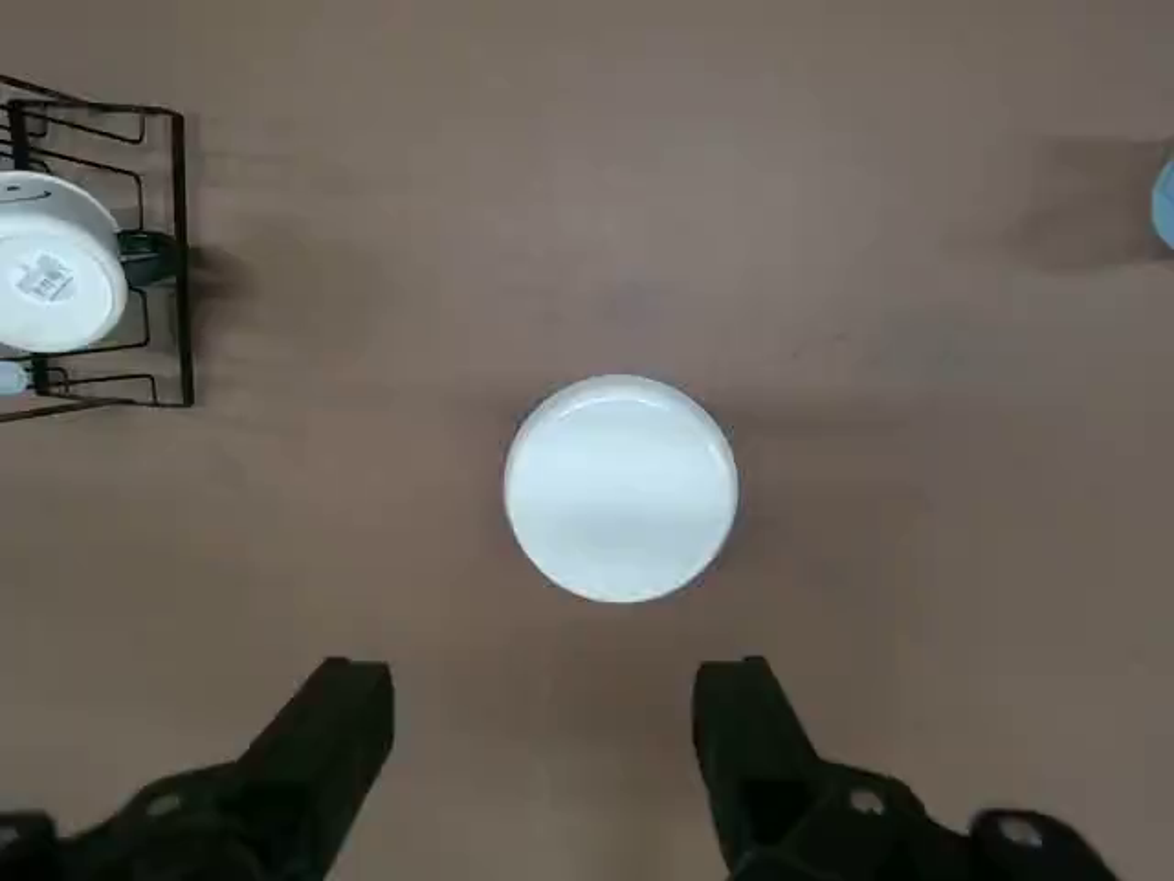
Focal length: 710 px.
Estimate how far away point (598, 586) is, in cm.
54.6
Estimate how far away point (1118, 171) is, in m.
0.483
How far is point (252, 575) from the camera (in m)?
0.606
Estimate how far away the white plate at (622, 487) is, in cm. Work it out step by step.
Actual size ≈ 17.6 cm
Edges: (503, 489), (738, 489)
Apparent size = 738 - 503 = 235 px
Depth = focal length * actual size / apparent size = 710 * 17.6 / 235 = 53.2 cm
